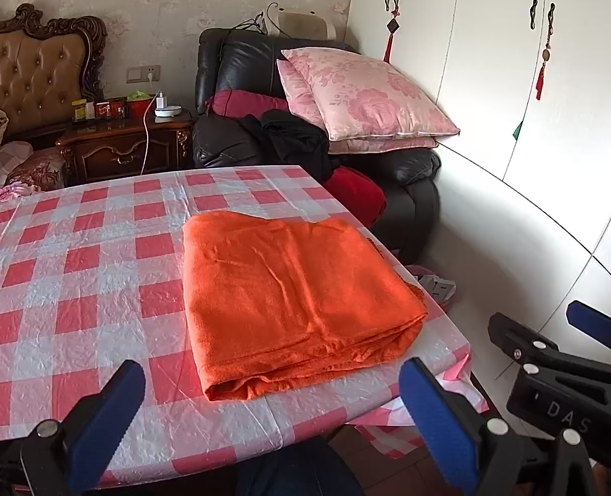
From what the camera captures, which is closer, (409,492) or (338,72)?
(409,492)

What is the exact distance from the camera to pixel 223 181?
0.62 metres

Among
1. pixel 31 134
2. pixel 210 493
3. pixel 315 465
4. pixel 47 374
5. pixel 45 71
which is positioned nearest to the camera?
pixel 47 374

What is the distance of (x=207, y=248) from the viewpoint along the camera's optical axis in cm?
36.4

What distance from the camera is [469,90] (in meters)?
0.92

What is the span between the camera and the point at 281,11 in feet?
3.83

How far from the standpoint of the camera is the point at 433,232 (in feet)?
3.93

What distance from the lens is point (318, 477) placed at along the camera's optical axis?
0.28 m

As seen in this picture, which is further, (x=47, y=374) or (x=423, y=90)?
(x=423, y=90)

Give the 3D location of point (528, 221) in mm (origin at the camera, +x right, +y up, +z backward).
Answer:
(713, 101, -801)

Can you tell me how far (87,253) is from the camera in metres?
0.37

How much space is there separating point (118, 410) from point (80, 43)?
64.63 inches

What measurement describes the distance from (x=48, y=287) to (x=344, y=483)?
0.45 meters

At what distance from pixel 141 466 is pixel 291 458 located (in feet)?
0.61

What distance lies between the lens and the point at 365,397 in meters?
0.28

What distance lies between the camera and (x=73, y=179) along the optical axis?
38.50 inches

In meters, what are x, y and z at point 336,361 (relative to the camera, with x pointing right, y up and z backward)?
(0.032, -0.108, -0.283)

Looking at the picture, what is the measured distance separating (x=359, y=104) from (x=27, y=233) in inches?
37.42

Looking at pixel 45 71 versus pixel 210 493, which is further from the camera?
pixel 45 71

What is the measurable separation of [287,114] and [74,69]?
1.07 metres

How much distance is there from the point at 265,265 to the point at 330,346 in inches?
5.25

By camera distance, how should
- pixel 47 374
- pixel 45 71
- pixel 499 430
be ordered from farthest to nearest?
pixel 45 71
pixel 47 374
pixel 499 430

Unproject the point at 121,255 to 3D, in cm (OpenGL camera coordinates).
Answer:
(-25.8, -0.6, -38.4)
